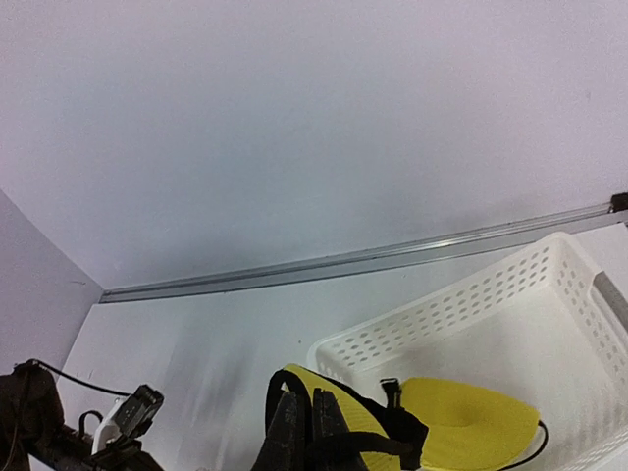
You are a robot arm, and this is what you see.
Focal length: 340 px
what is distance of pixel (130, 70) to the camera
Answer:
35.1 centimeters
how much further is pixel (167, 118) than pixel (294, 438) from the cam
Answer:
32.9 centimeters
Report the depth value at pixel (376, 121).
Answer:
35.9 centimeters
Pixel (51, 236) or pixel (44, 47): which one is farther away from the camera?
Answer:
pixel (51, 236)
Estimate the distance between the camera and pixel (381, 174).
Answer:
41.0 centimeters
